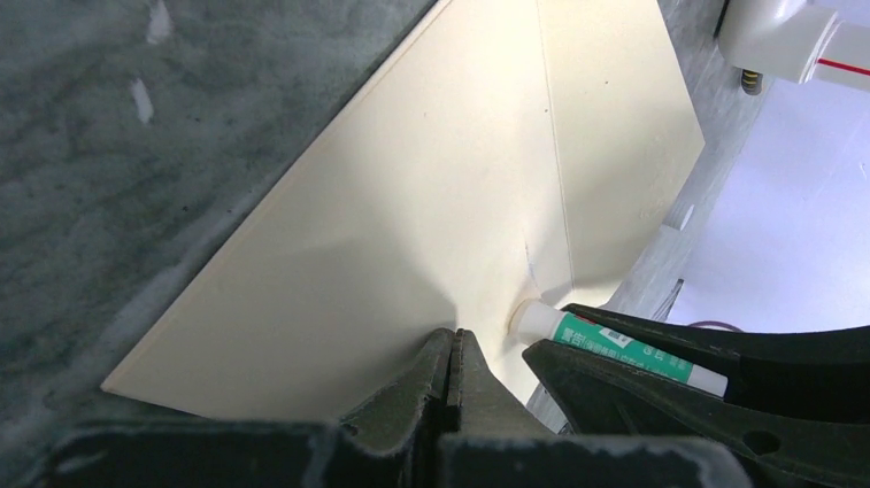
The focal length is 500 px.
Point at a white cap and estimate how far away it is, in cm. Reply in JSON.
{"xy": [537, 318], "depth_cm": 18.5}
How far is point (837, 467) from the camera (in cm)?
12.5
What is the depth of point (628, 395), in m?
0.17
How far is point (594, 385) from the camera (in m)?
0.17
